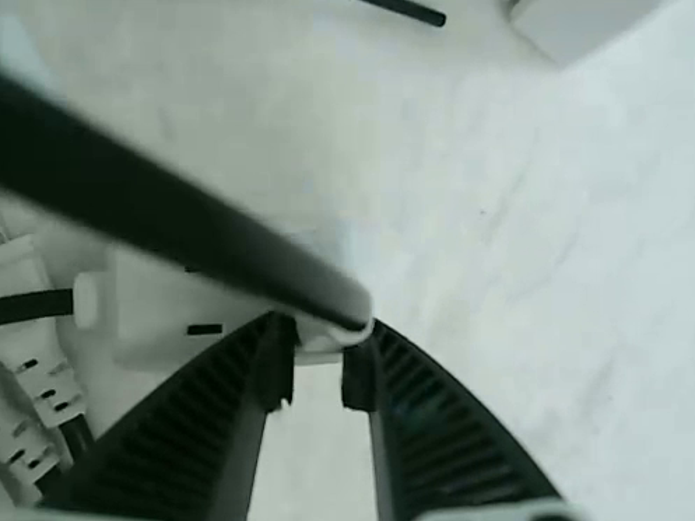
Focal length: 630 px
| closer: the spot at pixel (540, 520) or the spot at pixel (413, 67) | spot at pixel (540, 520) |
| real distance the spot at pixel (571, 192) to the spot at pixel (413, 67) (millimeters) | 43 |
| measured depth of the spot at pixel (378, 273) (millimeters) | 133 |
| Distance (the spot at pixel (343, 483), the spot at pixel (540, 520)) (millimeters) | 62 |
